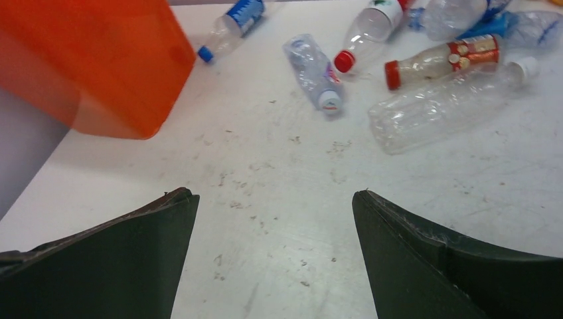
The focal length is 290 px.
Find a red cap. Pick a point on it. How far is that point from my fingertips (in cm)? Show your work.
Where the fingertips would meet: pixel (273, 194), depth ≈ 14.9 cm
Red cap: pixel (344, 60), depth ≈ 45.0 cm
Forward = object depth - fingertip depth = 45.0 - 14.9 = 30.1 cm
Right of the fingertips ≈ 10.5 cm
Down from the fingertips ≈ -17.3 cm
Distance = √(forward² + right² + down²) = √(30.1² + 10.5² + (-17.3)²) = 36.3 cm
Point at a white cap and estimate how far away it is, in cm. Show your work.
Position in the image: (329, 101)
Opposite edges: (322, 93), (338, 111)
Apparent size = √((338 - 322)² + (111 - 93)²) = 24 px
Physical size ≈ 3.7 cm
Depth = focal length × physical size / apparent size = 290 × 3.7 / 24 = 44.7 cm
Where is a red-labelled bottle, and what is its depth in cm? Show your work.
Position in the image: (376, 22)
Opposite edges: (354, 21), (383, 41)
Apparent size = √((383 - 354)² + (41 - 21)²) = 35 px
Physical size ≈ 6.0 cm
Depth = focal length × physical size / apparent size = 290 × 6.0 / 35 = 49.7 cm
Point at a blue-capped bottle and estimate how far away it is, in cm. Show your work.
Position in the image: (233, 24)
Opposite edges: (221, 16), (244, 34)
Apparent size = √((244 - 221)² + (34 - 16)²) = 29 px
Physical size ≈ 5.7 cm
Depth = focal length × physical size / apparent size = 290 × 5.7 / 29 = 57.0 cm
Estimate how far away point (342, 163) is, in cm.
41.0
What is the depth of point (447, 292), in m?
0.068
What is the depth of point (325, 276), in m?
0.342
